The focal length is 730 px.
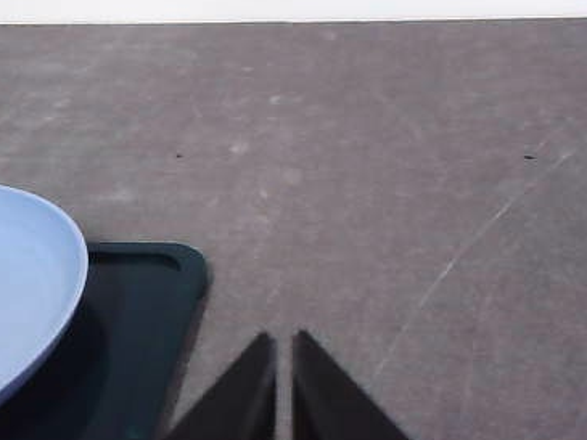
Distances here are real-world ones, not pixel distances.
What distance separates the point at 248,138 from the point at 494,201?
6.75 inches

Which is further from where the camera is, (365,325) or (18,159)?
(18,159)

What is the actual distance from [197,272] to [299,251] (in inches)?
2.26

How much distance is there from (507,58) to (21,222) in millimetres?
423

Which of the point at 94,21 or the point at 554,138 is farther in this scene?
the point at 94,21

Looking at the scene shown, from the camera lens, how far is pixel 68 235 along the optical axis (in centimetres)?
34.6

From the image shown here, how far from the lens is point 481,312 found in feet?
1.114

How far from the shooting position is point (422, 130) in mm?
502

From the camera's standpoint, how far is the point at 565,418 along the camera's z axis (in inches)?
11.29

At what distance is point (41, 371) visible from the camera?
311mm

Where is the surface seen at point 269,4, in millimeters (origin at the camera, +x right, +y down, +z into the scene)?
(-24, -214, 709)

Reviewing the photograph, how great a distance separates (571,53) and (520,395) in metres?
0.408

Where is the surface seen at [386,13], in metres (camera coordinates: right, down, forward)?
(0.092, -0.203, 0.706)

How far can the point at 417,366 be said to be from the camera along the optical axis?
1.022ft

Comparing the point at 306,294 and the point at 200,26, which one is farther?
the point at 200,26

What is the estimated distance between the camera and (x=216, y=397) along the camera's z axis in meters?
0.099

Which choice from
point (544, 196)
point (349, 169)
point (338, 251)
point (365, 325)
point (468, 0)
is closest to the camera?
point (365, 325)

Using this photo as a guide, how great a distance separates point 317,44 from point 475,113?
7.62 inches

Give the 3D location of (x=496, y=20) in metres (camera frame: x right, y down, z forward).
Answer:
(0.196, -0.193, 0.698)

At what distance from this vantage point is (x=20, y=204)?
14.75 inches

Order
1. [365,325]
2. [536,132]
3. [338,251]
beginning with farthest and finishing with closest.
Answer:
1. [536,132]
2. [338,251]
3. [365,325]

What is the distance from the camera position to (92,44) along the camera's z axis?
26.69 inches

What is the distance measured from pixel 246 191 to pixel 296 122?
0.101 metres
